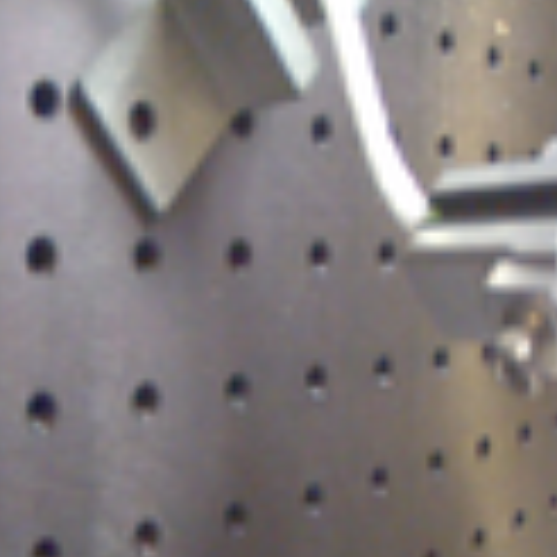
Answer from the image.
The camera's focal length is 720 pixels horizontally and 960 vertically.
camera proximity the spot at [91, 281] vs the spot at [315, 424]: spot at [91, 281]
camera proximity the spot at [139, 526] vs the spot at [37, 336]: spot at [37, 336]
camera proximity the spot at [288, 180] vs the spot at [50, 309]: spot at [50, 309]
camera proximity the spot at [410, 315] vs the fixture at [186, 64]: fixture at [186, 64]
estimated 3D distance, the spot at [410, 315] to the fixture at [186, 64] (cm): 9.2
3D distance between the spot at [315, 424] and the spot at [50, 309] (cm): 7.8
